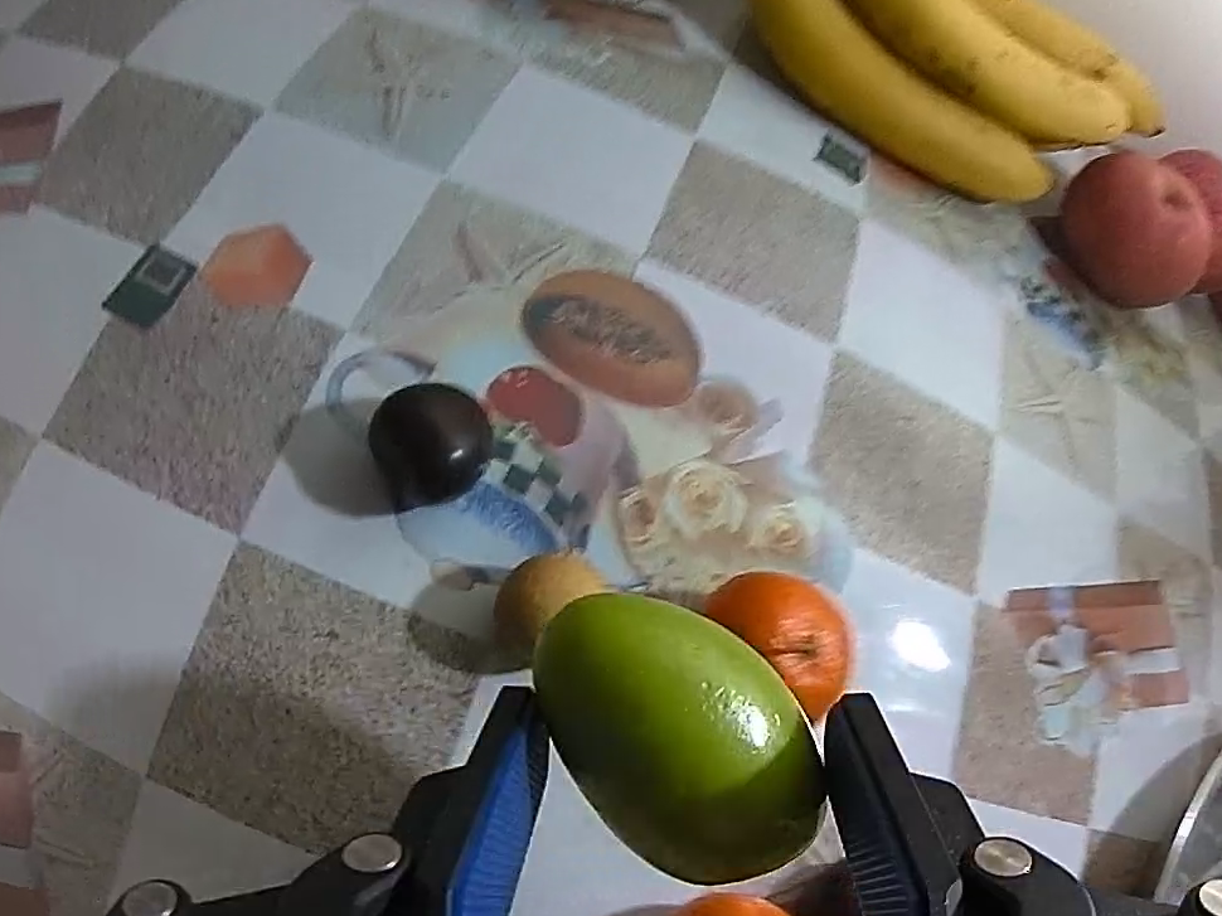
How wide is the green fruit at pixel [674, 722] where the fingers would close on it? (in centimeters) A rough figure will do. Around 3cm across.
Give me the range from the camera to the green fruit at pixel [674, 722]. (in centimeters) A rough figure will do. Estimated at 11cm.
